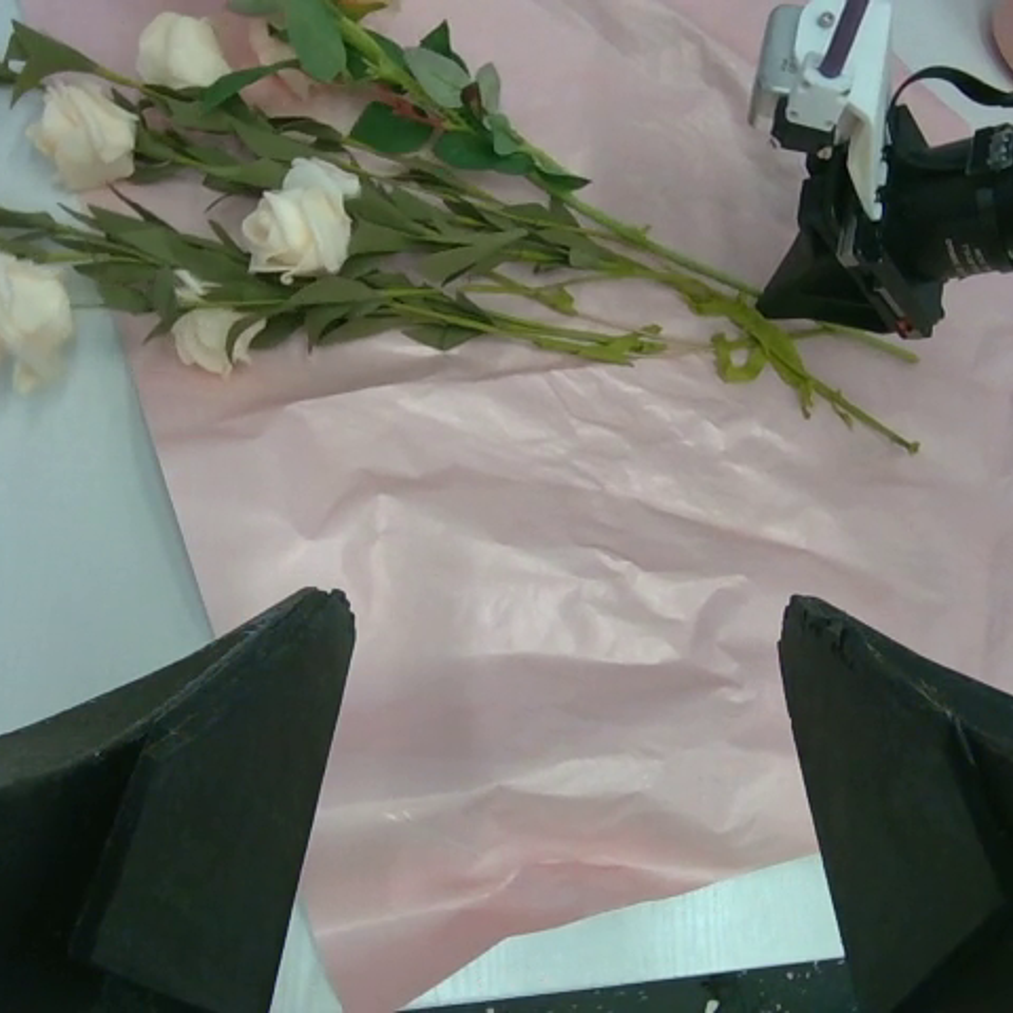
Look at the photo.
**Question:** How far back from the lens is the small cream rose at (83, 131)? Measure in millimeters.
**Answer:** about 343 mm

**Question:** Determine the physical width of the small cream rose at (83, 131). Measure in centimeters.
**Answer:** about 4.4 cm

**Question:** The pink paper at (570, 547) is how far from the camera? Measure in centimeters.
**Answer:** about 37.2 cm

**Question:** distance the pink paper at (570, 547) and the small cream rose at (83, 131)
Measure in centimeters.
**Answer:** about 27.0 cm

